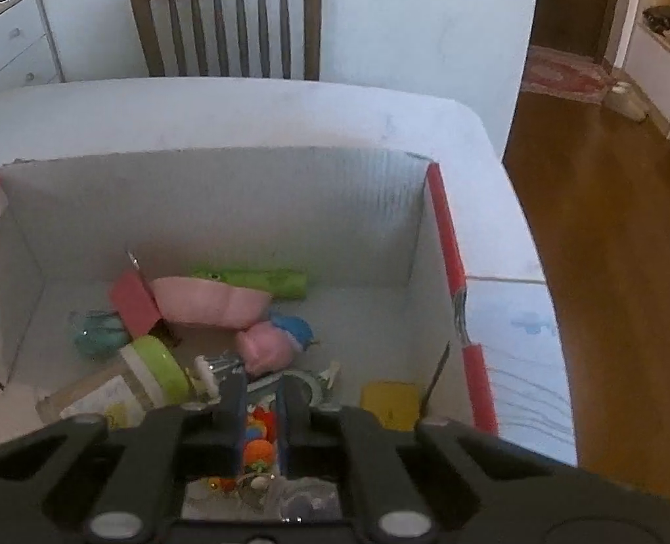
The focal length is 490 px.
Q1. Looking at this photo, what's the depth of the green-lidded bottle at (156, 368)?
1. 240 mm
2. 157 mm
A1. 1. 240 mm

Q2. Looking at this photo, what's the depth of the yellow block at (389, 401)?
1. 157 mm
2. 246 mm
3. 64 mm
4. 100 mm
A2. 2. 246 mm

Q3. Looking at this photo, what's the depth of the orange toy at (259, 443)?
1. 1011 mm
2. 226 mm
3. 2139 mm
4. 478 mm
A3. 2. 226 mm

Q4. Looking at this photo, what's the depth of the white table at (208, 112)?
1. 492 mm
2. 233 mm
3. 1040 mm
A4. 1. 492 mm

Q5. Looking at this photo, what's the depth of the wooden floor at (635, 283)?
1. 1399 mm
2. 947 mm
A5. 1. 1399 mm

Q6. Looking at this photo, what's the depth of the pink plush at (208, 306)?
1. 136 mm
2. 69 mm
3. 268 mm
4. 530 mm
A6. 3. 268 mm

